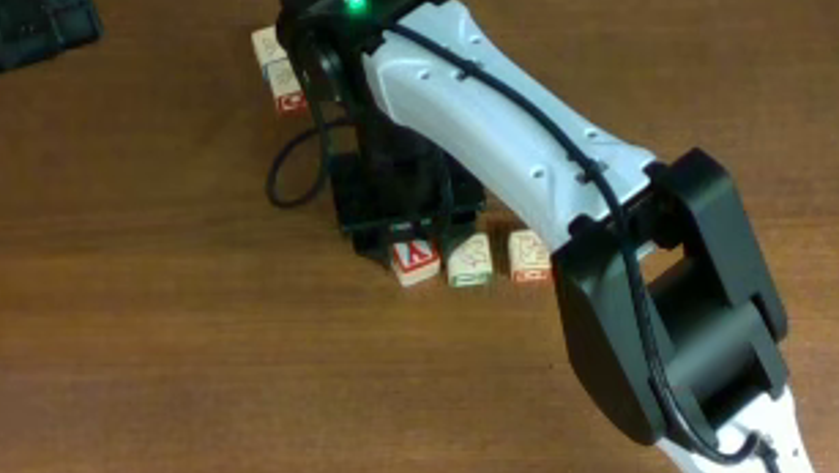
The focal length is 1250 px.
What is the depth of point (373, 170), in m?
0.81
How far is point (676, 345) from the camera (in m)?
0.58
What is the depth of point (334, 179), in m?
0.85
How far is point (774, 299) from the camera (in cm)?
59.9
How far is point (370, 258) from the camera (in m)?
0.86
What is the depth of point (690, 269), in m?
0.62
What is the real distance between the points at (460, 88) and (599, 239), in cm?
12.4
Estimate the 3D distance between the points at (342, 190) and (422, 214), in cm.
5.9
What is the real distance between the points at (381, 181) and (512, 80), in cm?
19.0
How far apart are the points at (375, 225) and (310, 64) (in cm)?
15.7
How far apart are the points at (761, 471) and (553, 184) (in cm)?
18.0
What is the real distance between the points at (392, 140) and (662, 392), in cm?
25.6
